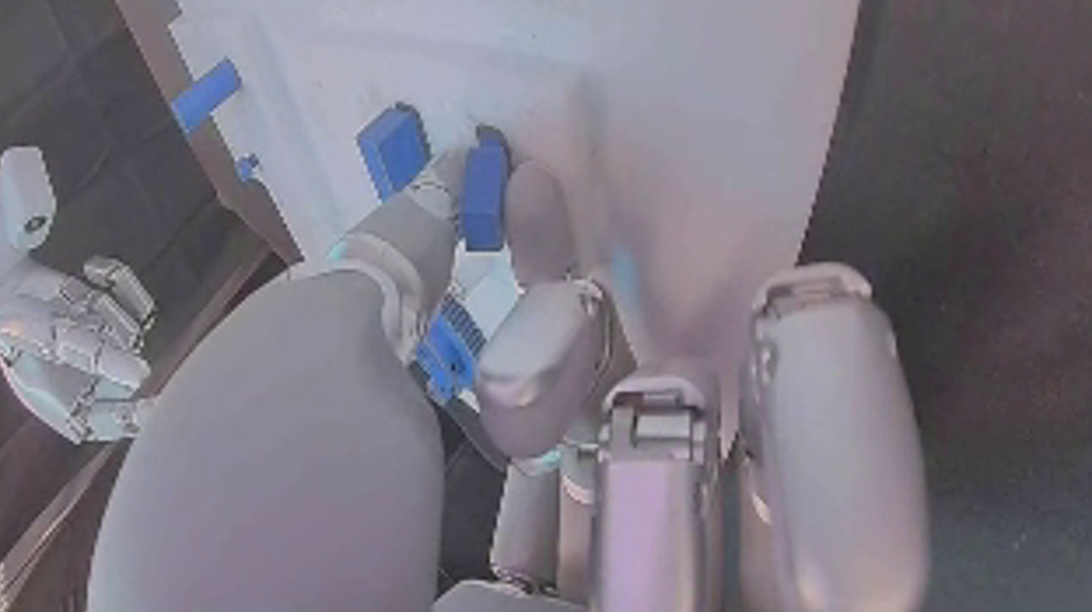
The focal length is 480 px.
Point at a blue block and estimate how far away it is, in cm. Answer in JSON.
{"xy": [393, 148], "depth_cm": 14.1}
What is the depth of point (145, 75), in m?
0.859
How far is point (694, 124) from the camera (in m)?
0.090
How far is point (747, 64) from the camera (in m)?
0.076
